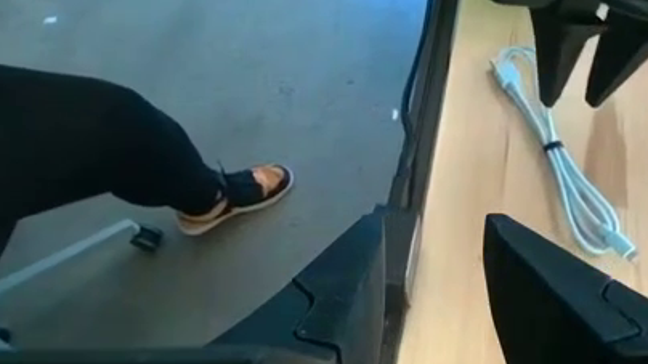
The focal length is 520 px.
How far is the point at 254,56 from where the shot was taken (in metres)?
1.514

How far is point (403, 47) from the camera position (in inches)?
57.70

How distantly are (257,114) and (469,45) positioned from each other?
1056 millimetres

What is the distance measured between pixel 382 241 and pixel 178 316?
1163 millimetres

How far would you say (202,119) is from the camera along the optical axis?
1429mm

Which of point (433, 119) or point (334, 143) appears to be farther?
point (334, 143)

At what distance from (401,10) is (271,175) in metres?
0.678

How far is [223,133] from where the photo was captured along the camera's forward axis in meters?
1.399

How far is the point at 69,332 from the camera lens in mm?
1190

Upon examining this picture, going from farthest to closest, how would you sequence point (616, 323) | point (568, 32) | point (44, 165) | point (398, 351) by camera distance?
point (44, 165), point (398, 351), point (568, 32), point (616, 323)

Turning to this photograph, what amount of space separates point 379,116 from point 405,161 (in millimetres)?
1034

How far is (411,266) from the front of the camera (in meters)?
0.298

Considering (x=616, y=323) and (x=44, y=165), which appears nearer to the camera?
(x=616, y=323)

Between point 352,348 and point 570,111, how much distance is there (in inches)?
13.91

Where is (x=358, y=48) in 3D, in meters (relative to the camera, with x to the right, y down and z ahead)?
(0.102, -0.386, 1.483)

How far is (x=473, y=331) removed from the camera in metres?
0.303

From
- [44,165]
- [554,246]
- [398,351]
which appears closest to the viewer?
[554,246]

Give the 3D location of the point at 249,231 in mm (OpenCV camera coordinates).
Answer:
(-169, 114, 1256)

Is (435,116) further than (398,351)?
Yes

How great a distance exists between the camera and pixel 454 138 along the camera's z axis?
1.192 feet

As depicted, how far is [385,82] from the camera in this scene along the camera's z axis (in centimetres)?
141.5

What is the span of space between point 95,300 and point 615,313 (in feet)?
4.245

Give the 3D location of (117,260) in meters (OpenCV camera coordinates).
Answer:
(-0.461, 0.175, 1.258)
